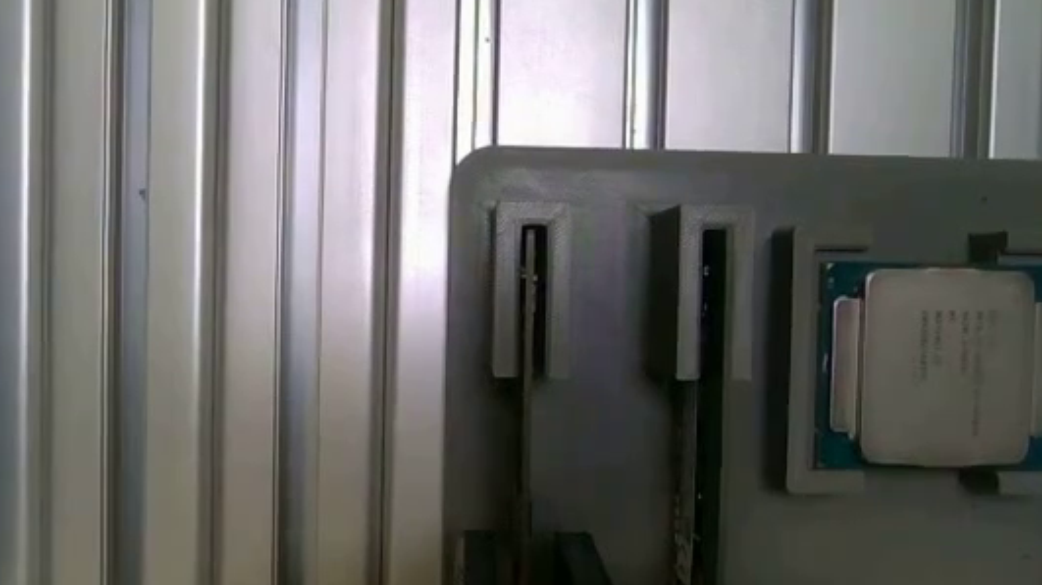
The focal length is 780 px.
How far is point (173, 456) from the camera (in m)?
0.180
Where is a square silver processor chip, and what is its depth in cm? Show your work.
Position in the image: (946, 330)
Edge pixels: (943, 466), (949, 270)
Apparent span = √((949 - 943)² + (466 - 270)²) = 196 px
Real span ≈ 4.2 cm
Depth = focal length × real span / apparent span = 780 × 4.2 / 196 = 16.7 cm
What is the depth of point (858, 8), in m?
0.183
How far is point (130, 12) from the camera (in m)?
0.180
